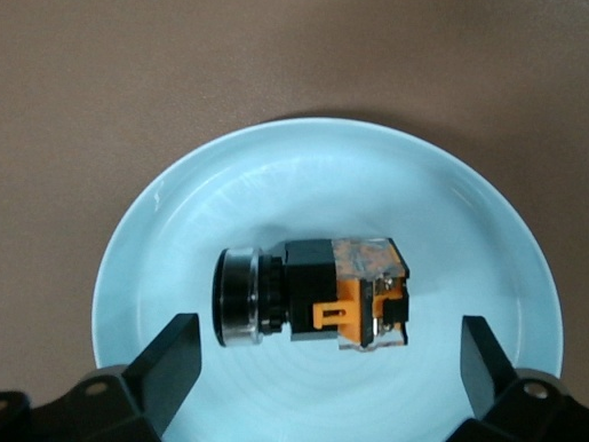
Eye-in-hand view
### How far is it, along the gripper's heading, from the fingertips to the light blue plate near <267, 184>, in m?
0.011 m.

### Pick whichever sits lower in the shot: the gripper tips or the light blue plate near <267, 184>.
The gripper tips.

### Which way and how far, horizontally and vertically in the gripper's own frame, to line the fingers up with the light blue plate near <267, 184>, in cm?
Left: 2.5 cm and up: 5.7 cm.

